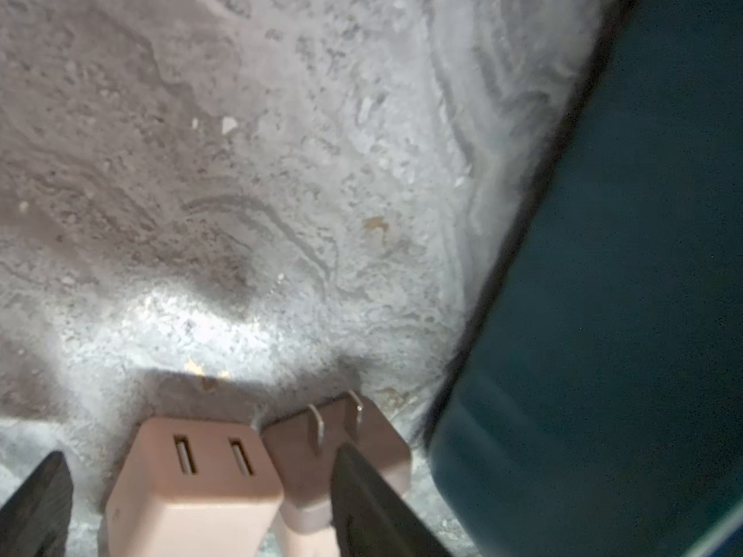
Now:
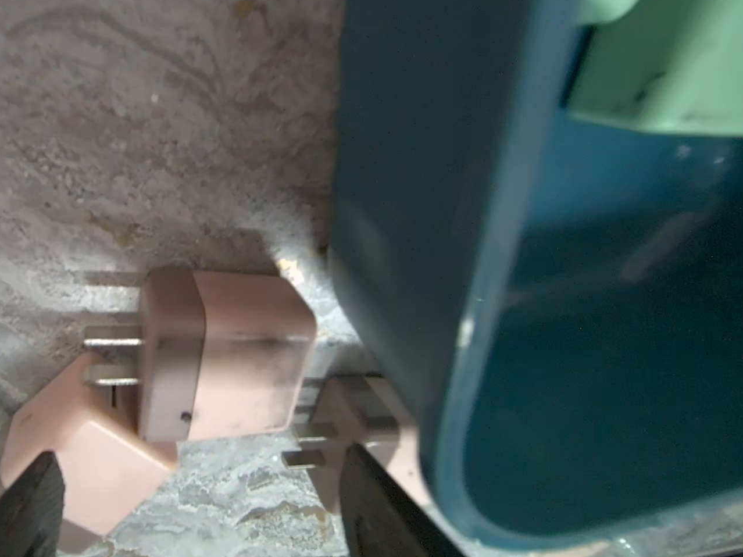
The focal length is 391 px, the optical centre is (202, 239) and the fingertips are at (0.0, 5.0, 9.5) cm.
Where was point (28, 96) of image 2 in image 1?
[179, 258]
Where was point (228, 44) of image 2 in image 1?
[351, 246]
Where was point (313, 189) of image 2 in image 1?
[370, 360]
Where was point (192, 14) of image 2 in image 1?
[334, 220]
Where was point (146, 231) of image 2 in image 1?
[230, 378]
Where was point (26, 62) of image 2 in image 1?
[189, 231]
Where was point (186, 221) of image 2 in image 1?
[266, 374]
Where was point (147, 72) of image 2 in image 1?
[284, 256]
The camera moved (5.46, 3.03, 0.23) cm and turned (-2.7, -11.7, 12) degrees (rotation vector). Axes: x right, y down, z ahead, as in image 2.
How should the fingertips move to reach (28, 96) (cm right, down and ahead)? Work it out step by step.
Same point in image 1: (179, 258)
Lens distortion: small
With the camera's turn undone = (179, 258) rotated by (2.7, 11.7, -12) degrees = (261, 236)
Parallax in x = 261 - 28 = 233 px
Pixels from centre = 261 - 202 = 59 px
Depth = (focal length * move right - pixels from centre * move ahead) / parallax = (391 * 5.46 - 59 * 0.23) / 233 = (2134.86 - 13.57) / 233 = 2121.29 / 233 = 9.1 cm
Right of the camera ≈ -4.0 cm
Down from the camera ≈ -3.1 cm
From the fingertips = (right, down, depth) - fingertips = (-4.0, -3.1, 9.1) - (0.0, 5.0, 9.5) = (-4.0, -8.1, -0.4) cm
Is that point where the fingertips would close? no
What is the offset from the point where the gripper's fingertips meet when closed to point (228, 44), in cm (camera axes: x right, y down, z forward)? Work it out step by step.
Same point in image 1: (351, 246)
Lens distortion: small
With the camera's turn undone = (351, 246) rotated by (2.7, 11.7, -12) degrees = (447, 184)
Parallax in x = 447 - 228 = 219 px
Pixels from centre = 447 - 202 = 245 px
Depth = (focal length * move right - pixels from centre * move ahead) / parallax = (391 * 5.46 - 245 * 0.23) / 219 = (2134.86 - 56.35) / 219 = 2078.51 / 219 = 9.5 cm
Right of the camera ≈ 0.6 cm
Down from the camera ≈ -4.4 cm
From the fingertips = (right, down, depth) - fingertips = (0.6, -4.4, 9.5) - (0.0, 5.0, 9.5) = (0.6, -9.4, 0.0) cm
Is that point where the fingertips would close? no
